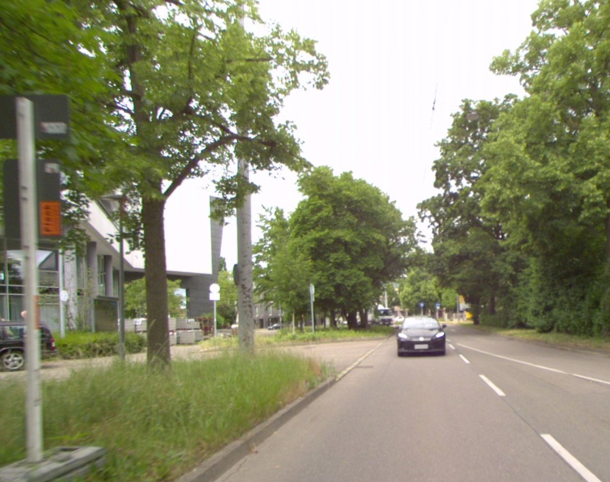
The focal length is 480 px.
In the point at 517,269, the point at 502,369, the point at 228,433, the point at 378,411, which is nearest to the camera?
the point at 228,433

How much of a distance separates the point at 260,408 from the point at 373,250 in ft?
90.5

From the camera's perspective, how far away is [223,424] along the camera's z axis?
5.53 m

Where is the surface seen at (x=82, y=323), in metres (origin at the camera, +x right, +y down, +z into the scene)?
(-8.84, 3.60, 22.43)

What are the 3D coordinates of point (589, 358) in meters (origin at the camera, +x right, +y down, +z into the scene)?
(9.82, 3.89, 14.50)

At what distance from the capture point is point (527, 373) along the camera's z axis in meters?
11.5

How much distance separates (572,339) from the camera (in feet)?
61.6

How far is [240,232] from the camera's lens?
45.0ft

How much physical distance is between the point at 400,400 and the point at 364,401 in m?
0.77

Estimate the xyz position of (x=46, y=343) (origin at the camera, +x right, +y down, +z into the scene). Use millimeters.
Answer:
(-7415, 3197, 16316)

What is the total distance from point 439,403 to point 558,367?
22.0 ft

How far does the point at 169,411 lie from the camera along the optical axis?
600cm

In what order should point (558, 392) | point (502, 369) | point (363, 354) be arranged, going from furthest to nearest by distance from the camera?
point (363, 354) > point (502, 369) > point (558, 392)

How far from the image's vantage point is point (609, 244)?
53.1 feet

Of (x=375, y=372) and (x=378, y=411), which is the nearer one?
(x=378, y=411)

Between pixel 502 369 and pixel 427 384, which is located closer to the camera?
pixel 427 384

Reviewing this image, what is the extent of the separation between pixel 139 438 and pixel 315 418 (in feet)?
10.6

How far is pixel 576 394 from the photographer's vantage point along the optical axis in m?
8.21

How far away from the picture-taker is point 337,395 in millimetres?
9834

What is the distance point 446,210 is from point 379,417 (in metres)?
26.3

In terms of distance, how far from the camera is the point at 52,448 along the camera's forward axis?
495cm

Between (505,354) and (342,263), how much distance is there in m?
17.6
